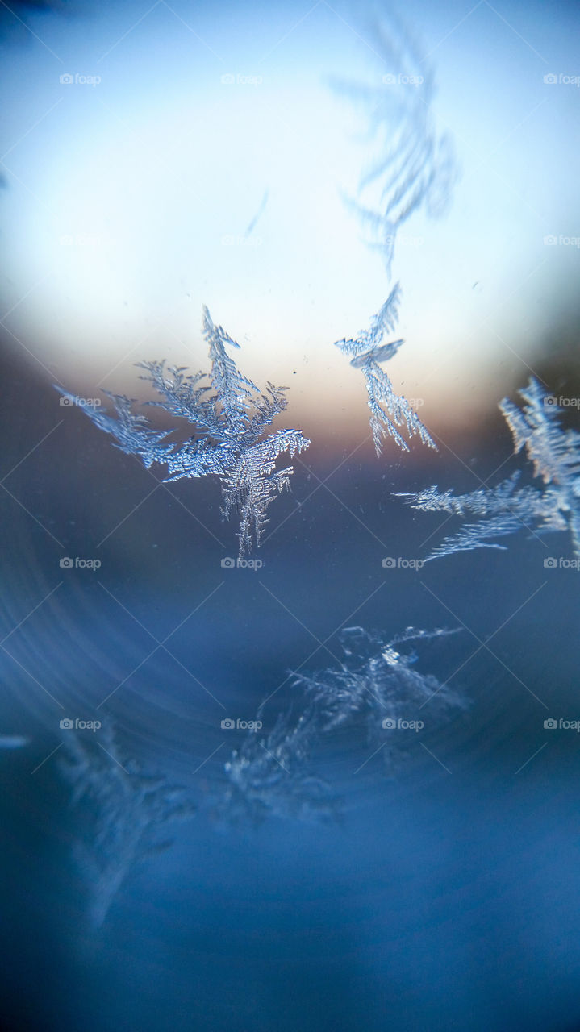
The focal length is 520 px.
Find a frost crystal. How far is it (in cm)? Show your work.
Pixel: (398, 140)
Edge pixels: (388, 268), (392, 18)
Size in the image = √((392 − 388)² + (268 − 18)²) = 250 px
Physical size ≈ 1.1 cm
Depth = focal length × physical size / size in the image = 520 × 1.1 / 250 = 2.3 cm
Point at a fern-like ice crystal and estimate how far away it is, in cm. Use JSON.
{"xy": [214, 432], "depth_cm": 2.3}
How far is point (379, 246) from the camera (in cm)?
2.2
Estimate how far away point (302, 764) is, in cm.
2.3
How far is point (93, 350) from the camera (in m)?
0.02
